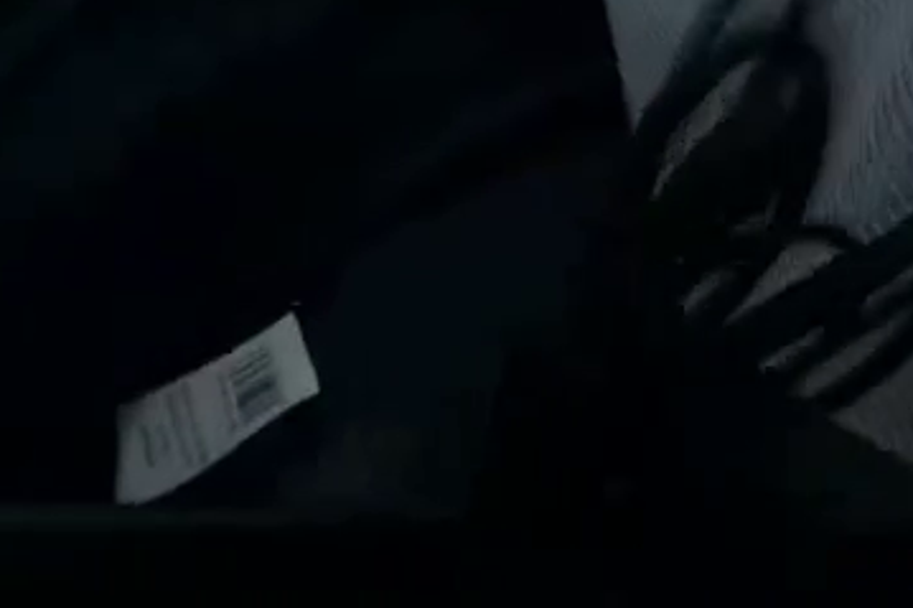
To grasp the white label at pixel (217, 410), the gripper must open about 2.3 cm.
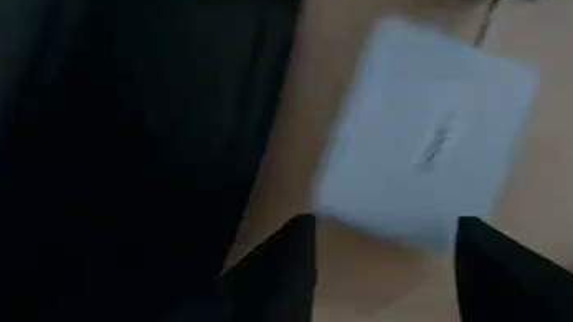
To grasp the small white block at pixel (428, 136), the gripper must open about 4.7 cm.
